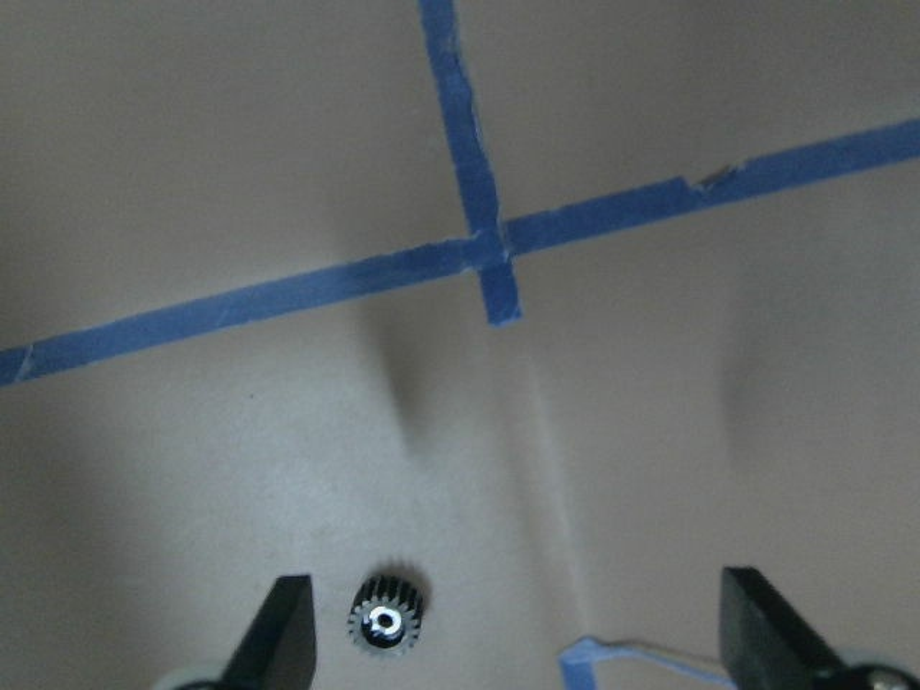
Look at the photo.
The end effector points straight at the small dark toothed bearing gear after shifting 3.6cm left and 3.0cm down.
Looking down the gripper's axis, the fingertips are behind the small dark toothed bearing gear by 3.9cm.
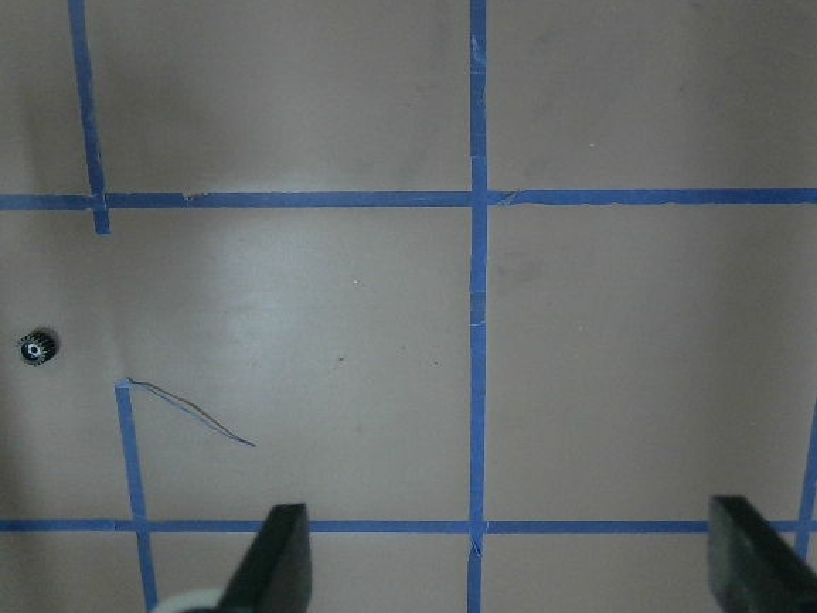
Looking down the gripper's axis, the fingertips are behind the small dark toothed bearing gear by 27.9cm.
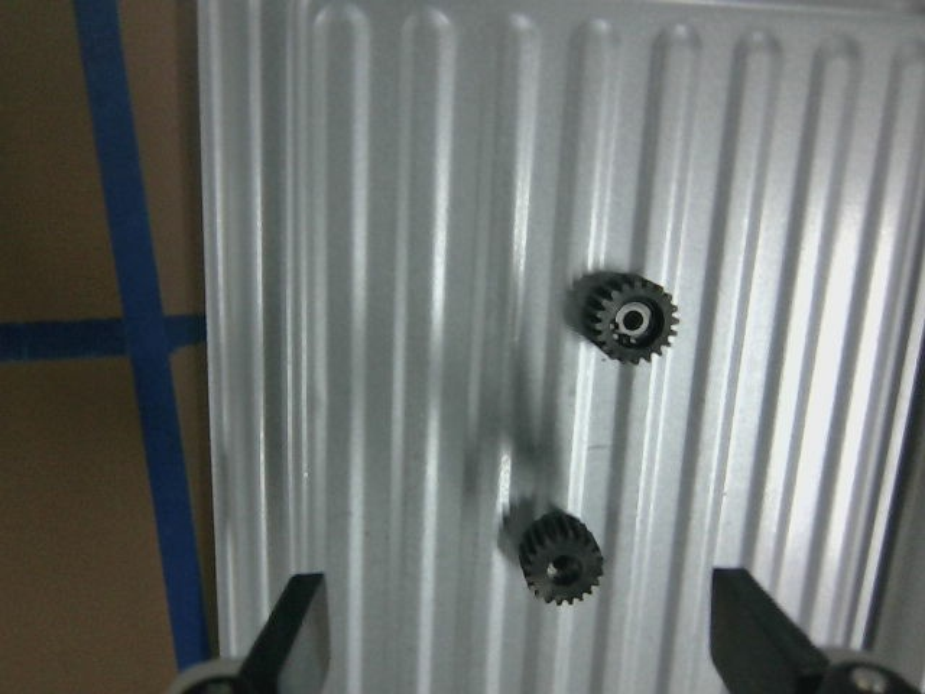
Looking down the gripper's axis, the fingertips are behind the small dark toothed bearing gear near x=560, y=553 by 2.2cm.
